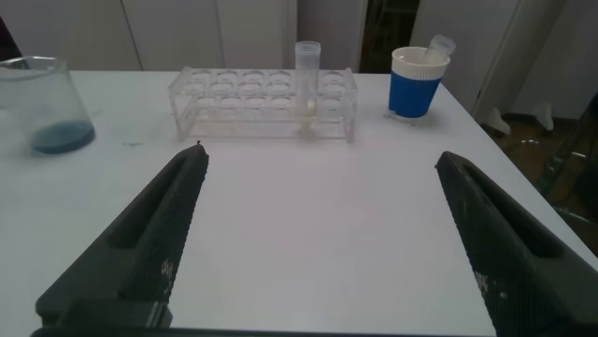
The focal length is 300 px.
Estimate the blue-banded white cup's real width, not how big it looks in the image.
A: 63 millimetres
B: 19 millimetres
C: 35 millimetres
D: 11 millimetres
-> A: 63 millimetres
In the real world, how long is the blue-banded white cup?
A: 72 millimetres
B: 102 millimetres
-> B: 102 millimetres
